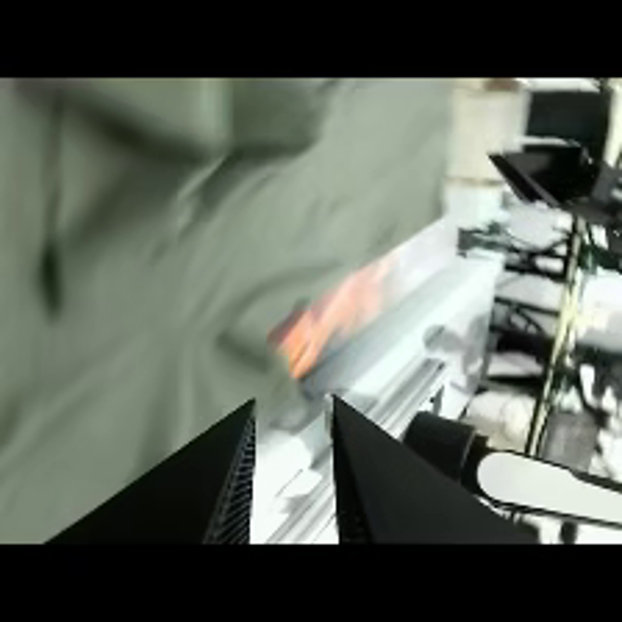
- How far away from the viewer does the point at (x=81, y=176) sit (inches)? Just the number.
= 10.4
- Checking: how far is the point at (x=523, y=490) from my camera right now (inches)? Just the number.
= 26.5
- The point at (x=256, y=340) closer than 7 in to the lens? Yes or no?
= No.
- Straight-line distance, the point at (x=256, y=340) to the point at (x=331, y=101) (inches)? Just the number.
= 6.6
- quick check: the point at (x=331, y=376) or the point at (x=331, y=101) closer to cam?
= point at (x=331, y=101)
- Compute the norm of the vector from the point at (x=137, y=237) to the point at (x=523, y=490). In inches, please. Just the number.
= 20.6
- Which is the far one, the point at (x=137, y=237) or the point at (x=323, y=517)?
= point at (x=323, y=517)
